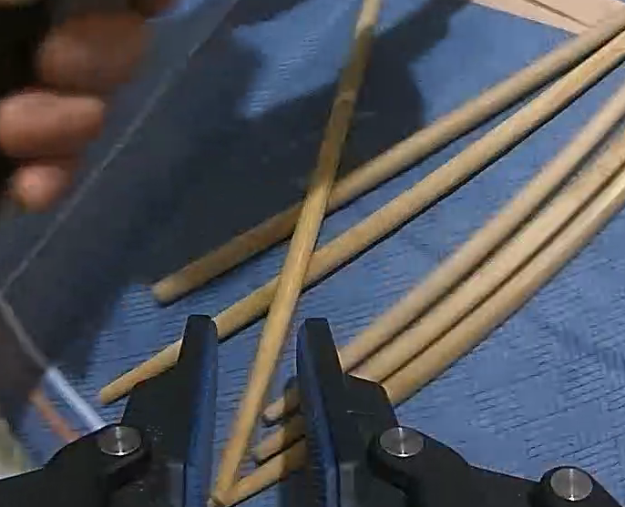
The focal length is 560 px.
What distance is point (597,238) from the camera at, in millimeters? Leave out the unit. 138
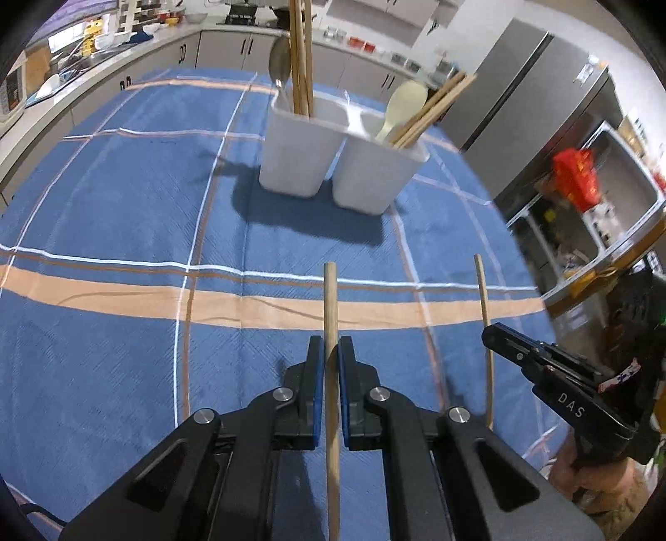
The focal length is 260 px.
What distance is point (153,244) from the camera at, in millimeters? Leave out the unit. 176
